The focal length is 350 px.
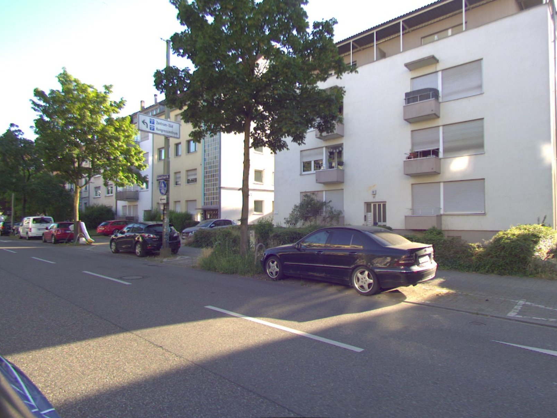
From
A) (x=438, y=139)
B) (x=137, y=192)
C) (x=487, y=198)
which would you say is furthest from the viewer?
(x=137, y=192)

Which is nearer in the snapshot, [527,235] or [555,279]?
[555,279]

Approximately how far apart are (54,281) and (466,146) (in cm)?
1716

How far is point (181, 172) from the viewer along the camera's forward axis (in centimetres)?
3331

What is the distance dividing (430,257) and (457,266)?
3.40 metres

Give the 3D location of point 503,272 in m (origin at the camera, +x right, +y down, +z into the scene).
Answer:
(6.00, 1.64, 8.99)

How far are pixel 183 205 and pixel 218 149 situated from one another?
6.78 metres

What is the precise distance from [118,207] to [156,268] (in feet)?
118

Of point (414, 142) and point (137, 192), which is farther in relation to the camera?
point (137, 192)

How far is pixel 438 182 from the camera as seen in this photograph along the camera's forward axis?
17391 millimetres

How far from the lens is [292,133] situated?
1087 cm

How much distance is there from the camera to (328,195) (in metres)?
22.2

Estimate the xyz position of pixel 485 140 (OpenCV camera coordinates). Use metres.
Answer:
(9.73, -3.15, 15.90)

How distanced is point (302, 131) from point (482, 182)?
11660 mm

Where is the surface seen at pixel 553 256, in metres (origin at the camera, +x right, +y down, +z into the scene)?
(8.47, 1.41, 10.30)

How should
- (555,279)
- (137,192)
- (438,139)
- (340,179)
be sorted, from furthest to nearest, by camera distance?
(137,192)
(340,179)
(438,139)
(555,279)

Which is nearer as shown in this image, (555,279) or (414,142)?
(555,279)

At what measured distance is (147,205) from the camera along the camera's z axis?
3827 cm

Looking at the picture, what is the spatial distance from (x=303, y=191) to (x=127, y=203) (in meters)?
26.6

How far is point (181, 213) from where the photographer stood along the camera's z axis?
105 ft

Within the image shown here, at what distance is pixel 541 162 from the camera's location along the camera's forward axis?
1432 cm

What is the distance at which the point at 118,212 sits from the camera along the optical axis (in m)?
43.5

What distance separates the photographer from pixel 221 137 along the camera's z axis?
29217mm
